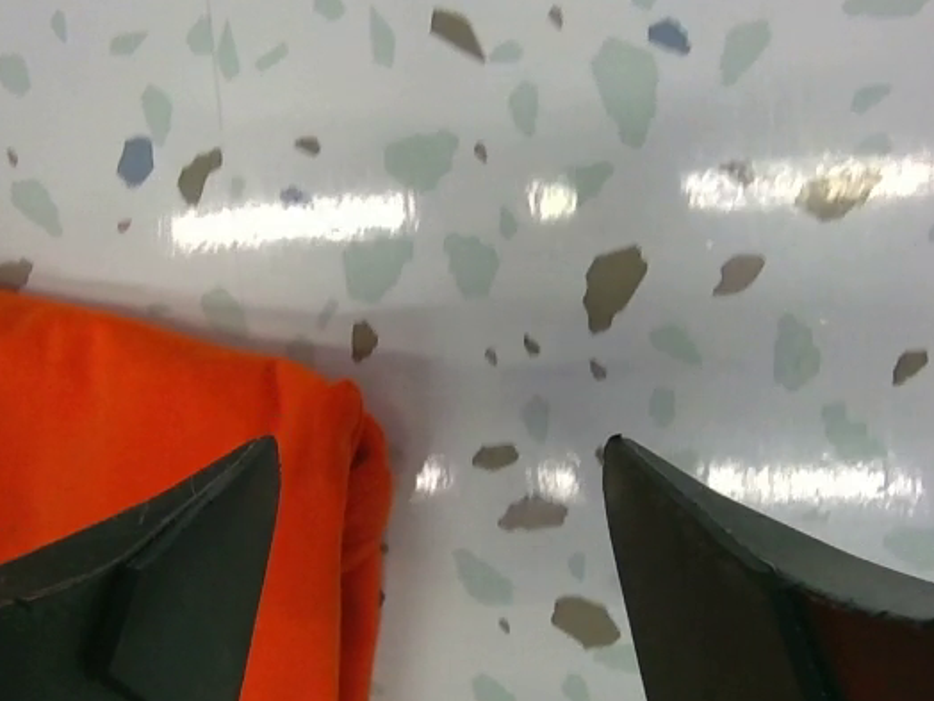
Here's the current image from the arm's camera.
**What's the distance from the claw tips to the orange cloth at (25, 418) (centimetres)? Return JSON.**
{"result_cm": 14.5}

